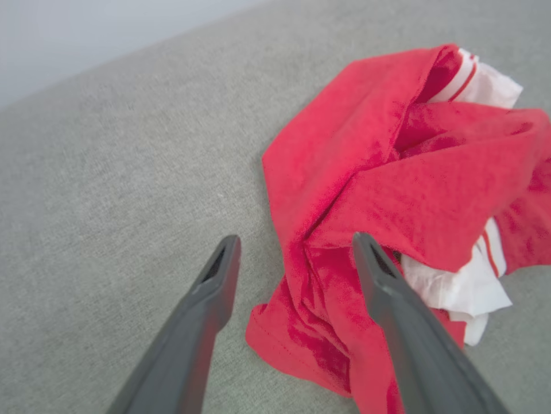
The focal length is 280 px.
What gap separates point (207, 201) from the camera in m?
0.209

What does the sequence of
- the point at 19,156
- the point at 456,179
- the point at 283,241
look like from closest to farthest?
the point at 456,179, the point at 283,241, the point at 19,156

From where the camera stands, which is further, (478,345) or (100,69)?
(100,69)

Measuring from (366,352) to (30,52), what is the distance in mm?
455

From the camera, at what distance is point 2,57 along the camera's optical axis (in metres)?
0.317

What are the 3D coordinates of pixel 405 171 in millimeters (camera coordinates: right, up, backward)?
(67, 19, -140)

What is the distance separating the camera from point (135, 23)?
0.367m

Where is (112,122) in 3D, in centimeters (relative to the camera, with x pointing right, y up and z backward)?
(-13.4, 7.0, -23.9)

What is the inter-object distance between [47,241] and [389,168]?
0.749ft

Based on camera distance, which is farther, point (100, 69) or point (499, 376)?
point (100, 69)

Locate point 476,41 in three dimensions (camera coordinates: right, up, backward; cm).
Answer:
(21.5, 17.8, -27.4)

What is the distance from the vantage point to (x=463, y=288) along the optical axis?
155mm

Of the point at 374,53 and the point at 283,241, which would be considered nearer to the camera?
the point at 283,241

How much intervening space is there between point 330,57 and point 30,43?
0.340 meters

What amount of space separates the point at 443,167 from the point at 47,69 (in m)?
0.453

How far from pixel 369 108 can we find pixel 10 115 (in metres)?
0.296

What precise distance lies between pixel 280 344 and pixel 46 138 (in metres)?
0.242

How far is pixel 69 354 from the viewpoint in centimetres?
17.7

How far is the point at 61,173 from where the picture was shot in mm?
222

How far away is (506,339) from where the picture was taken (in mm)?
185

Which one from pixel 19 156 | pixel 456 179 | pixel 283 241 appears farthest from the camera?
pixel 19 156

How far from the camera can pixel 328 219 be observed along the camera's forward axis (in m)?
0.156

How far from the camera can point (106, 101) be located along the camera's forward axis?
0.815 feet
